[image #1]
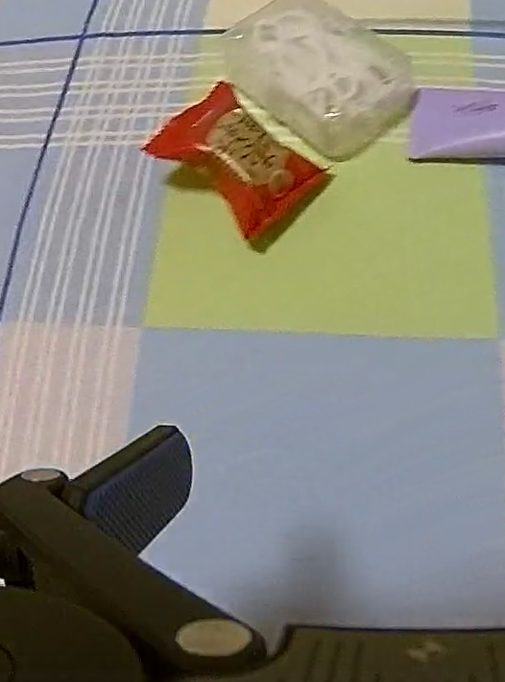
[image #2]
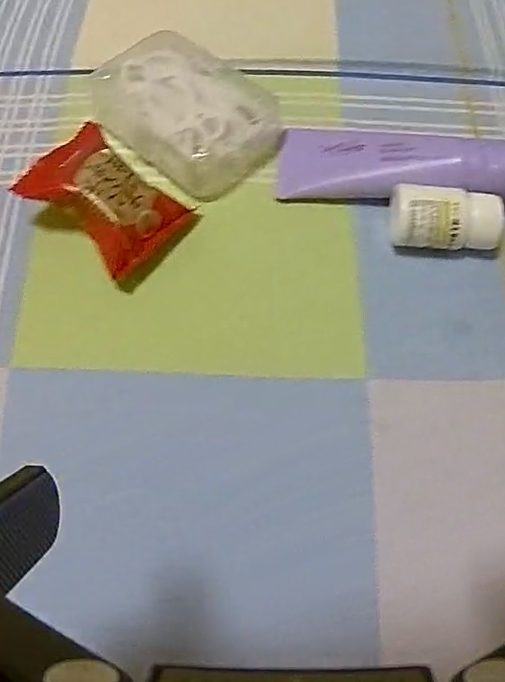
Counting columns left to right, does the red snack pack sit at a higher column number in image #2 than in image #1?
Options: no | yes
no
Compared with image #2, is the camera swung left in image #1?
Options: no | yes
yes
